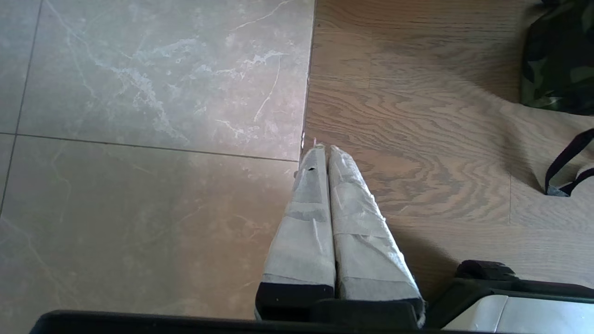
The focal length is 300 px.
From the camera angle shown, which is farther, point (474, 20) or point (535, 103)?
point (474, 20)

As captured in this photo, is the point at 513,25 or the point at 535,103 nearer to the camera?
the point at 535,103

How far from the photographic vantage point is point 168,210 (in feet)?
1.954

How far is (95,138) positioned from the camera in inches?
24.23

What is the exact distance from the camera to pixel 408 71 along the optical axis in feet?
2.085

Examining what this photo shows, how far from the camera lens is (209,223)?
592 mm

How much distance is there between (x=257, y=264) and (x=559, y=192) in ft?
2.056

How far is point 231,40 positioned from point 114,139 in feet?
1.068

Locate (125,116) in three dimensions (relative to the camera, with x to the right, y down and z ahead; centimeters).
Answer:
(-37.0, -11.3, 61.9)

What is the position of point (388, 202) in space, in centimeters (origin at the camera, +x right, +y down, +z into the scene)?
(18.0, 6.6, 61.0)

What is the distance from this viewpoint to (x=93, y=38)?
0.641 metres

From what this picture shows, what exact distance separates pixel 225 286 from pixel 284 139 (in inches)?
12.46

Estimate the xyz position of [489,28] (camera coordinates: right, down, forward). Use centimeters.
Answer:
(41.0, -30.8, 64.4)

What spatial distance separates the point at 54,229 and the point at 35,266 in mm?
85

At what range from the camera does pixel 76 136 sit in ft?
2.026

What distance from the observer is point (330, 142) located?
0.610 m

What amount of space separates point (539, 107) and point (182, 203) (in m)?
0.755

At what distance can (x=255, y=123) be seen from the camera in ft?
2.040

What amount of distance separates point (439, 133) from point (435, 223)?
0.186 meters

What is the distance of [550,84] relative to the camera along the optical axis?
55.3 cm
